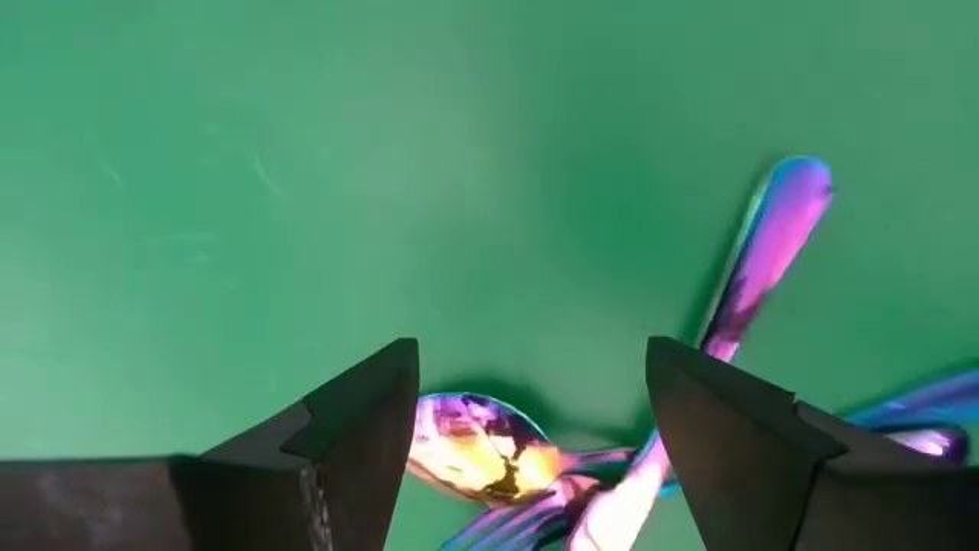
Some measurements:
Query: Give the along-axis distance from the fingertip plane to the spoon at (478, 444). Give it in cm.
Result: Approximately 5.3 cm.
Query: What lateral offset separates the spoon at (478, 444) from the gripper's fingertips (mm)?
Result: Left by 16 mm.
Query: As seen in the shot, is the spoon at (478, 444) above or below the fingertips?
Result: Below.
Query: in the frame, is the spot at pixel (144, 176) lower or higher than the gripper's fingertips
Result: Higher.
